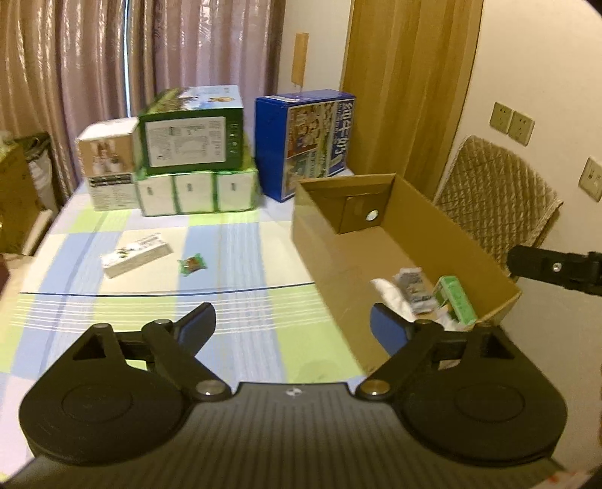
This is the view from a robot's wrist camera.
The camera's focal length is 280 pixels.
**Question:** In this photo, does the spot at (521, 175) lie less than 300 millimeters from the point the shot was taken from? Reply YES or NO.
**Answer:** NO

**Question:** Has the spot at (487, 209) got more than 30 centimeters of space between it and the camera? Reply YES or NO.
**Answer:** YES

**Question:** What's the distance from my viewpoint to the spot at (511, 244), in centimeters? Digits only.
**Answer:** 64.1

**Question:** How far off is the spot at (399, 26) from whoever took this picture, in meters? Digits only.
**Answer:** 0.594

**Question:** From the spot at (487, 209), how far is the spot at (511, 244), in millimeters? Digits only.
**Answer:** 144

